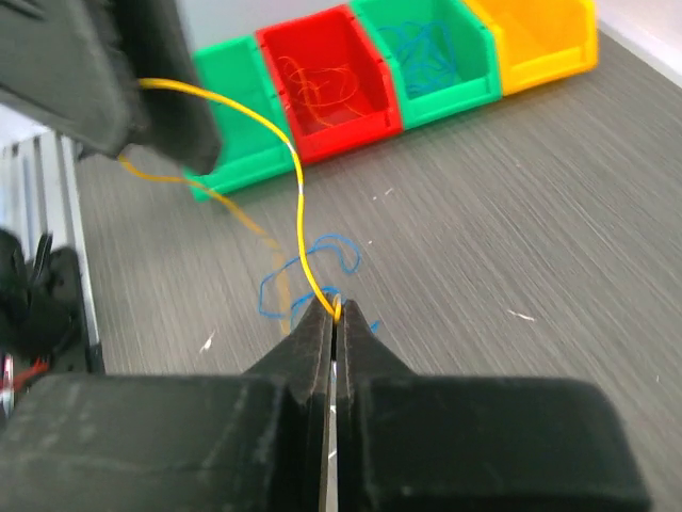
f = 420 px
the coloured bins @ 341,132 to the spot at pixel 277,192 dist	4 inches
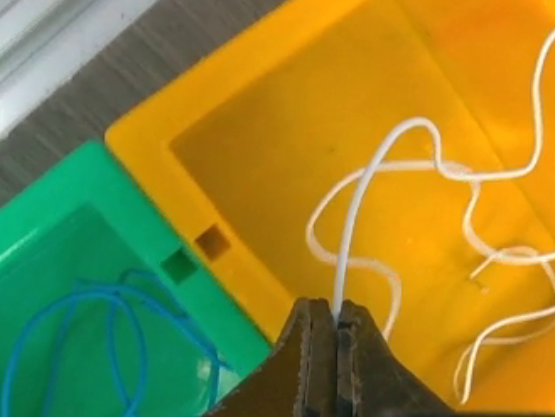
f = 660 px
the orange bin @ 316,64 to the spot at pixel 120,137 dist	4 inches
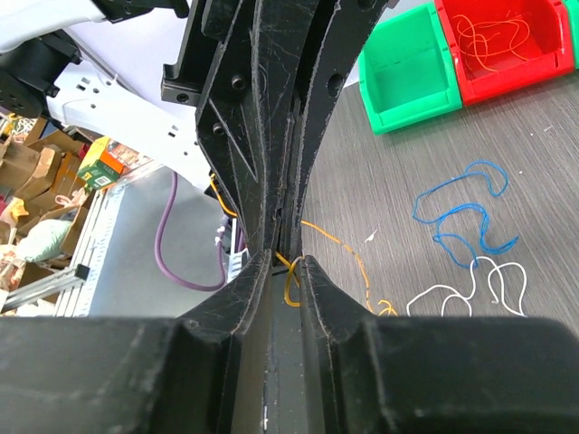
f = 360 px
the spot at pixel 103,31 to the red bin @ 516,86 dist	26 inches
